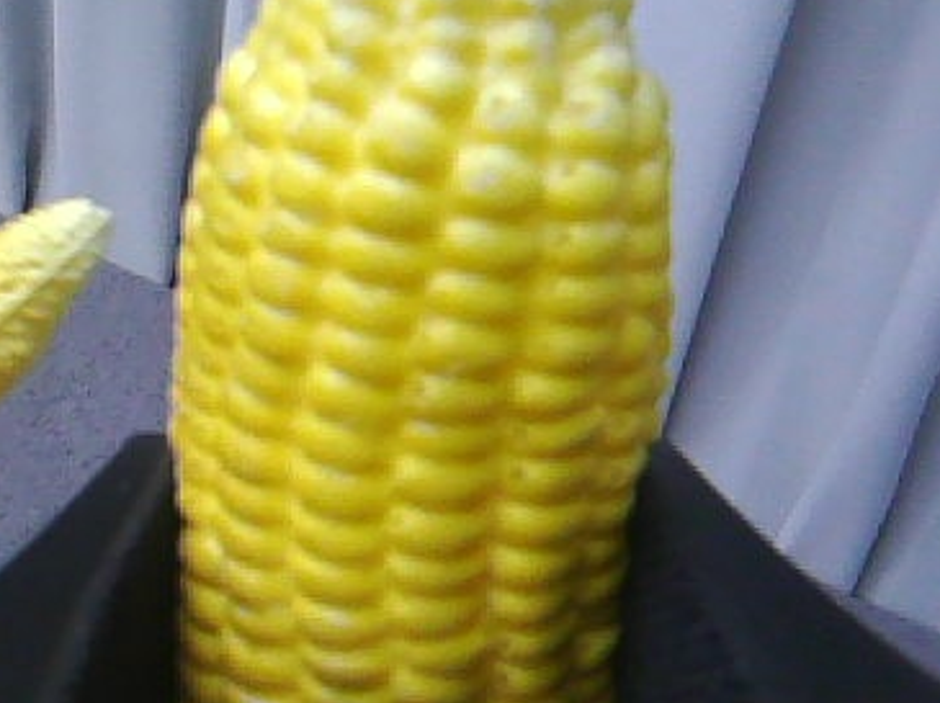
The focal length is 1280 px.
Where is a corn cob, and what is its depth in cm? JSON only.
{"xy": [423, 292], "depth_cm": 9.0}
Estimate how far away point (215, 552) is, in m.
0.102
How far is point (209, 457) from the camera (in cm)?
10.2
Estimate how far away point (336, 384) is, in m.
0.093
